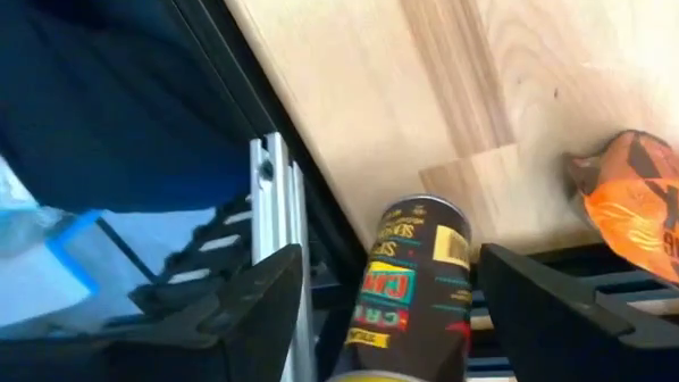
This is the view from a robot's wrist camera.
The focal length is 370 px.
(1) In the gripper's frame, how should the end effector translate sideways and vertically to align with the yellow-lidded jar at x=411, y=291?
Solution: Right by 0.7 cm and down by 2.5 cm.
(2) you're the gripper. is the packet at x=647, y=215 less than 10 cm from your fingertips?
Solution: Yep.
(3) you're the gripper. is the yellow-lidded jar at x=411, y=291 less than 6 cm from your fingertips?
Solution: Yep.
